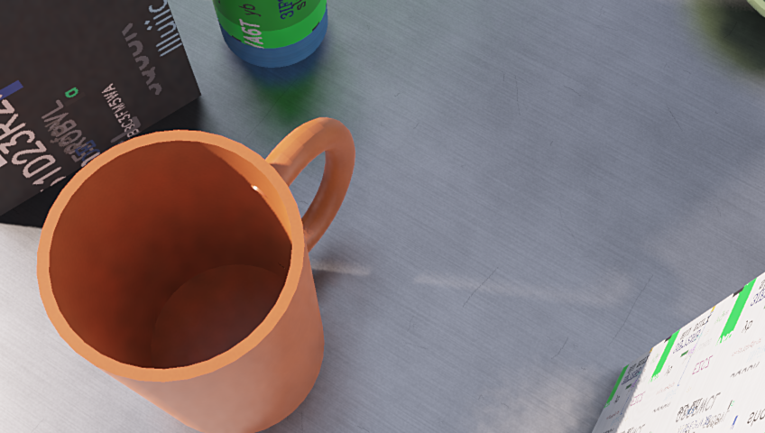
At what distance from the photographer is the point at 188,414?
0.822 feet

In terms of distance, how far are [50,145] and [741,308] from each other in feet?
0.796

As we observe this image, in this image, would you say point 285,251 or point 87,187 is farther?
point 285,251

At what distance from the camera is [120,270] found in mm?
262

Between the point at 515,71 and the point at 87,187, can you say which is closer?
the point at 87,187

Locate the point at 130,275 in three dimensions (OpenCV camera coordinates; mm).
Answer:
(-82, 19, 271)

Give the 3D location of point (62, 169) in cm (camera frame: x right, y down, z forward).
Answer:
(-12.6, -1.9, 33.0)

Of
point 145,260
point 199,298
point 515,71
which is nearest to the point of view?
point 145,260

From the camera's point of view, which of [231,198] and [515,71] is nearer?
[231,198]

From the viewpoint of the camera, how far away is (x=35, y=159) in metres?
0.314

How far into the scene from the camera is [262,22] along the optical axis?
12.78 inches

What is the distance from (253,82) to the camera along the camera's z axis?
35.3 centimetres

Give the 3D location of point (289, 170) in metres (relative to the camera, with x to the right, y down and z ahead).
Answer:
(-0.026, -0.013, 0.236)

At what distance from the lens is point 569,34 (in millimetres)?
365

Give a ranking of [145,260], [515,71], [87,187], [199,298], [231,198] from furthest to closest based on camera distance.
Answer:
[515,71] > [199,298] > [145,260] > [231,198] > [87,187]

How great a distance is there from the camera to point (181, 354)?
12.08 inches

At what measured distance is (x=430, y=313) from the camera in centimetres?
31.8

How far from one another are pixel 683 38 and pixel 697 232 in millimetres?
90

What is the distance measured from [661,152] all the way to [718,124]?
0.028 m

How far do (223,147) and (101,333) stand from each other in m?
0.069

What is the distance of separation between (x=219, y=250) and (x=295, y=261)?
0.101 metres

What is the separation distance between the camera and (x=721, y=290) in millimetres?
324

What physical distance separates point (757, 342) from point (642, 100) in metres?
0.193
